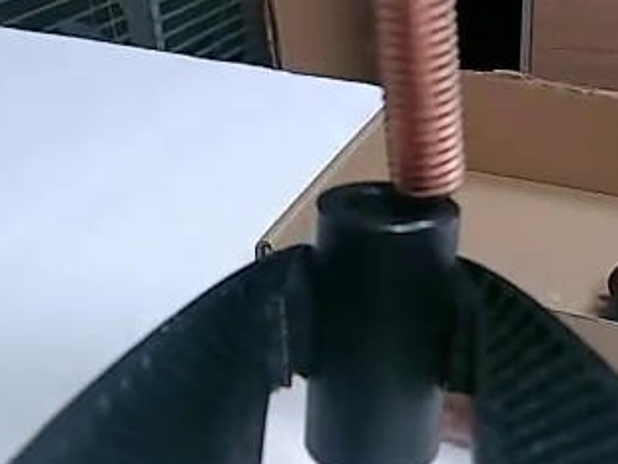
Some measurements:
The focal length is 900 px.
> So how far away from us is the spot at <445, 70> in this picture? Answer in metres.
~0.117 metres
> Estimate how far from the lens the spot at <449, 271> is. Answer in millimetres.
~128 millimetres
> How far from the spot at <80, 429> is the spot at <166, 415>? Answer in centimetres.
~0.9 centimetres
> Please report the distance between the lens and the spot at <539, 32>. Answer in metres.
~1.189 metres
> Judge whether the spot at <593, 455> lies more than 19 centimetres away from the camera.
Nope
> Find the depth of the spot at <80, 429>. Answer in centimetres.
~9.8 centimetres
